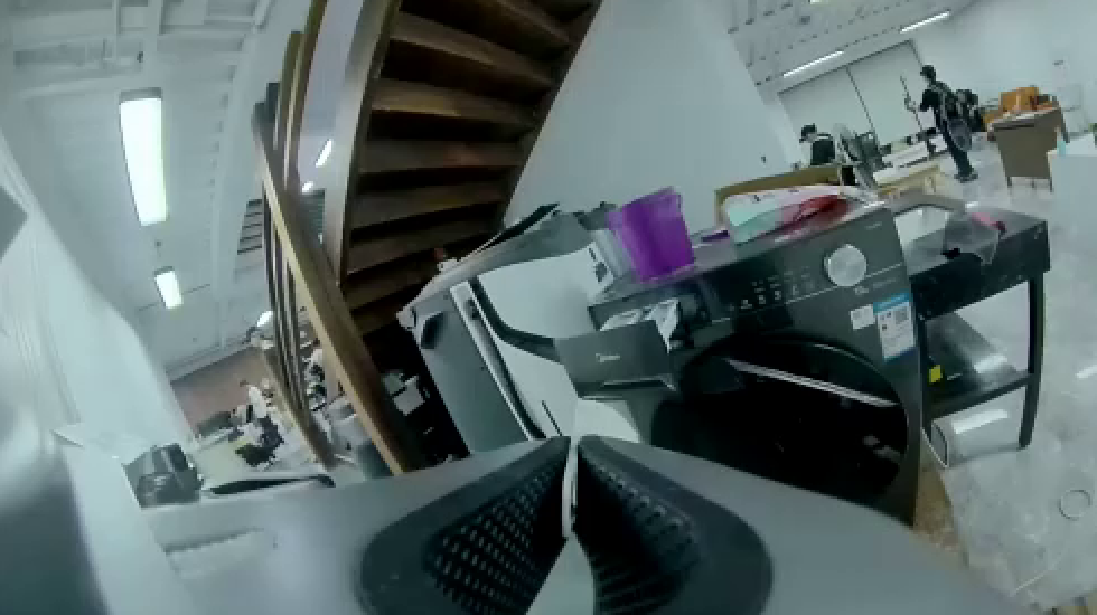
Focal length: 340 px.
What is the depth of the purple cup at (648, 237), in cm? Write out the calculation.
True span ~ 14.8 cm
Endpoints: (620, 247), (686, 225)
Span in pixels = sqrt((686 - 620)**2 + (247 - 225)**2) = 70 px
Distance from the camera = focal length * true span / span in pixels = 340 * 14.8 / 70 = 71.9 cm
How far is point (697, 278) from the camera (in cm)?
58.0
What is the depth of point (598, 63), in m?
1.860
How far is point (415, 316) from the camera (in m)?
1.065
